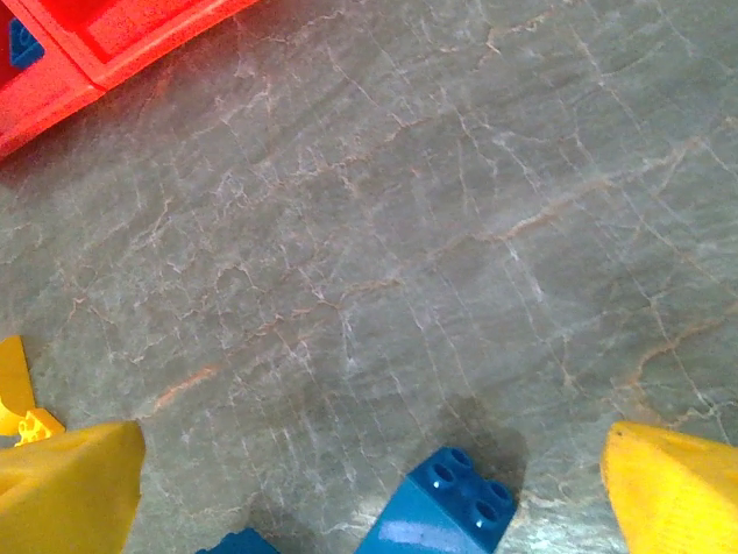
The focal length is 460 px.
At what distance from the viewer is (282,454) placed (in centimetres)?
20.3

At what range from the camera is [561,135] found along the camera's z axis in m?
0.150

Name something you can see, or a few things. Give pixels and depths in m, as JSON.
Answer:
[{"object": "blue brick", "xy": [444, 510], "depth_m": 0.132}]

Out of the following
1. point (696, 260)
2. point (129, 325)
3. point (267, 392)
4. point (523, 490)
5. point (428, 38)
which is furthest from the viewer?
point (129, 325)

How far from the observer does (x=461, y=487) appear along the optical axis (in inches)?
5.60

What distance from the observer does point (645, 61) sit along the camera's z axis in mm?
139

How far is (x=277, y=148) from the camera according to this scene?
0.701 ft

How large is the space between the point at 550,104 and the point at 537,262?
54 mm

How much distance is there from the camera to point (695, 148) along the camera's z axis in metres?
0.131

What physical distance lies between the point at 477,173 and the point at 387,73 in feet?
0.197

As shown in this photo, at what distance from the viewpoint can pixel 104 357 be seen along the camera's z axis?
0.277 meters

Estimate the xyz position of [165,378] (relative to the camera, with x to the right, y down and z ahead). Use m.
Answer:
(-0.110, 0.055, 0.246)

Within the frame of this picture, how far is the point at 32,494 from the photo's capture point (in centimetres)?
6.5

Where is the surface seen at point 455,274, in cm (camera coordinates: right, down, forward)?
(3.2, -0.1, 16.7)

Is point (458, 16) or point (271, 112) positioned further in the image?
point (271, 112)

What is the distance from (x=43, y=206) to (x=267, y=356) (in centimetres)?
23.4

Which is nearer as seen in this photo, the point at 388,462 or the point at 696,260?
the point at 696,260

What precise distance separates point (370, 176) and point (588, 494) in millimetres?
137
